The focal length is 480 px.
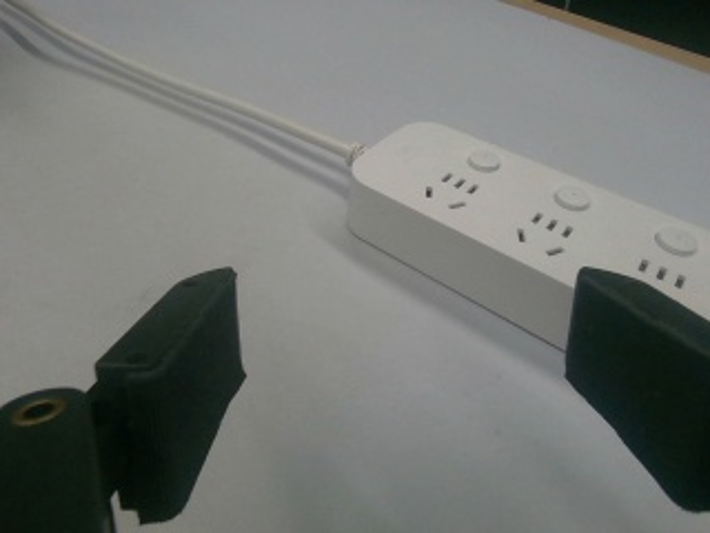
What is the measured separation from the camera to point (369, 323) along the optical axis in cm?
19.0

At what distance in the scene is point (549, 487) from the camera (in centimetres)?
14.9

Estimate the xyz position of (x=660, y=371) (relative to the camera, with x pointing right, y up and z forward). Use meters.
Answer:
(0.048, -0.016, 0.075)

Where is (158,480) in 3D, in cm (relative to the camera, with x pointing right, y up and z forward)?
(-2.8, -3.0, 6.7)

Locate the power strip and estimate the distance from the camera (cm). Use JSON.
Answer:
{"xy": [566, 238], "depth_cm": 18.4}

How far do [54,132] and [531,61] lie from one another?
338 millimetres

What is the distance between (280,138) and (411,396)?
0.578 feet

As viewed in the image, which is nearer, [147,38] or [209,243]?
[209,243]

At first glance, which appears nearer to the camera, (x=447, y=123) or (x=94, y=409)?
(x=94, y=409)

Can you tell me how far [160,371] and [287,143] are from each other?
22.9 cm

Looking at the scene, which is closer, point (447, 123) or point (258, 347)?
point (258, 347)

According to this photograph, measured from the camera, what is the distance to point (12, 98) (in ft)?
0.98

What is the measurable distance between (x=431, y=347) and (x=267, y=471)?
0.07 meters

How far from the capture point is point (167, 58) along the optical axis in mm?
351

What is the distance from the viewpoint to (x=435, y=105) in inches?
12.54

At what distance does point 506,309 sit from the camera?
0.19 m

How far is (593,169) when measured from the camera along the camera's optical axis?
27.4 centimetres

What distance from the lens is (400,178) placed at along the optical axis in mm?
206
